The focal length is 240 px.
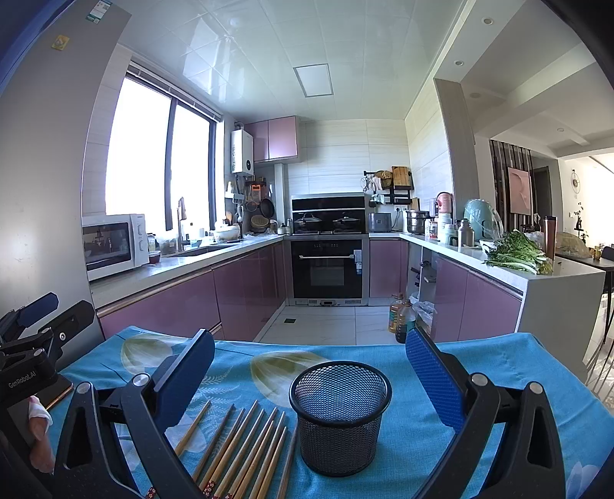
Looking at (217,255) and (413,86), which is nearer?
(217,255)

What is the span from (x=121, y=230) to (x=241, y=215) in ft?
5.99

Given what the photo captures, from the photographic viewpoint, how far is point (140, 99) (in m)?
1.08

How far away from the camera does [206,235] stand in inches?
82.27

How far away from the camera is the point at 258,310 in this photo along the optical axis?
1857mm

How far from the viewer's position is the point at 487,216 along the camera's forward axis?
4.157ft

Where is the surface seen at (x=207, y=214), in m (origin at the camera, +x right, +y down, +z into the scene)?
(-1.078, -0.542, 2.314)

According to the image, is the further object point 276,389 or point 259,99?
point 259,99

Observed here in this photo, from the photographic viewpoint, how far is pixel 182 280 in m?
0.94

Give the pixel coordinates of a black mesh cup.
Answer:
[340,414]

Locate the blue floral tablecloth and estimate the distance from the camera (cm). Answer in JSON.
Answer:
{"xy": [495, 368], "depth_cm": 26.9}

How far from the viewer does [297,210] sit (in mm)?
2827

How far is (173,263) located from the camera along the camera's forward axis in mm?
1012

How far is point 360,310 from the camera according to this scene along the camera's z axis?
7.830 feet

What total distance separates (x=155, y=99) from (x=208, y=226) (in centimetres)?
143.2

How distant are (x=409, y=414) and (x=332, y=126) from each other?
316.4cm

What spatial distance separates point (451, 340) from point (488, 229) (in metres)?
0.85

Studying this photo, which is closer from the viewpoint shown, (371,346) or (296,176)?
(371,346)

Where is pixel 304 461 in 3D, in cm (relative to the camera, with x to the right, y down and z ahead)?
(-0.4, 20.4, 18.3)
